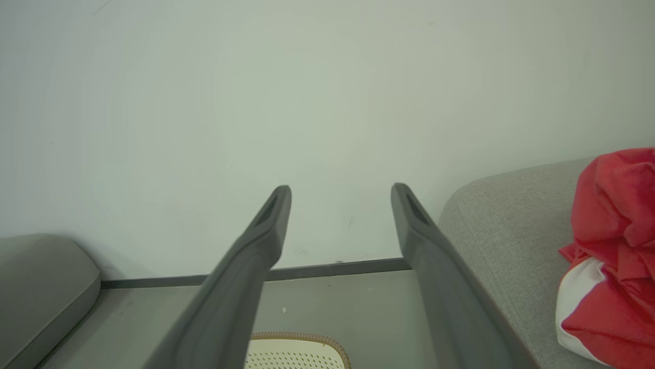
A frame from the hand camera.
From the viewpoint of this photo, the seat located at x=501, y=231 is 0.32 m away.
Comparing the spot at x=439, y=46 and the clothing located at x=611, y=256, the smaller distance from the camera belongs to the clothing located at x=611, y=256.
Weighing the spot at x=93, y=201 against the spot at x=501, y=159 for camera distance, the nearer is the spot at x=501, y=159.
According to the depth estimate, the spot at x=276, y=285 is 0.82 m from the camera.
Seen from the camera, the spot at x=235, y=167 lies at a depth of 0.65 m.
